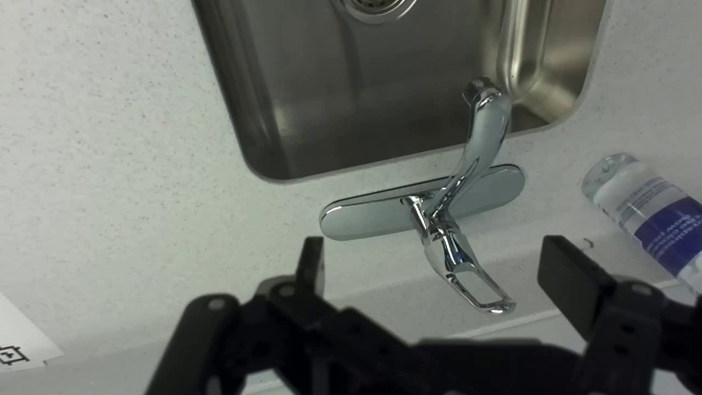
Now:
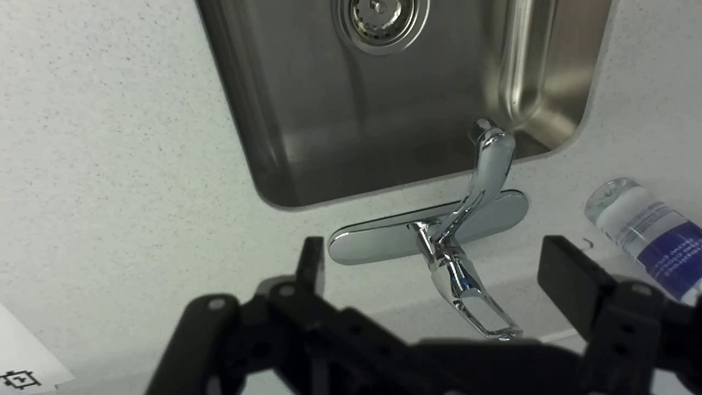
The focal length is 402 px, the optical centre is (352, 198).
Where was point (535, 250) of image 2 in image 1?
[531, 227]
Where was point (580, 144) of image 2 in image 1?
[579, 117]
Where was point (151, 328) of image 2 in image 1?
[139, 303]
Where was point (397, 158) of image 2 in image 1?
[391, 132]
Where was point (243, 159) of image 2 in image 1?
[231, 128]
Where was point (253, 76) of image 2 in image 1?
[242, 44]
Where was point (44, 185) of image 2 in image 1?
[23, 153]
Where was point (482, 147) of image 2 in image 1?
[477, 109]
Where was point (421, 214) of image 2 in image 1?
[415, 188]
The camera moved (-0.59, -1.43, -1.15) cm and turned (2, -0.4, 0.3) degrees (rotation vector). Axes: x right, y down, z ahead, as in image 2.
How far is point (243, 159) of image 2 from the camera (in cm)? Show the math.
Match in image 1: (231, 128)
Lens distortion: small
Without the rotation = (231, 128) rotated by (-2, 0.4, -0.3) degrees = (234, 143)
Parallax in y = 143 - 159 = -16 px
Pixels from centre = 143 - 198 = -55 px
Depth = (focal length · move down - pixels from centre · move ahead) / parallax = (402 · (-1.43) - (-55) · (-1.15)) / (-16) = (-574.86 - 63.25) / (-16) = -638.11 / (-16) = 39.9 cm
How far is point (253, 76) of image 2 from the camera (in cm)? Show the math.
Match in image 1: (242, 44)
Lens distortion: small
Without the rotation = (242, 44) rotated by (-2, 0.4, -0.3) degrees = (246, 61)
Parallax in y = 61 - 76 = -15 px
Pixels from centre = 61 - 198 = -137 px
Depth = (focal length · move down - pixels from centre · move ahead) / parallax = (402 · (-1.43) - (-137) · (-1.15)) / (-15) = (-574.86 - 157.55) / (-15) = -732.41 / (-15) = 48.8 cm
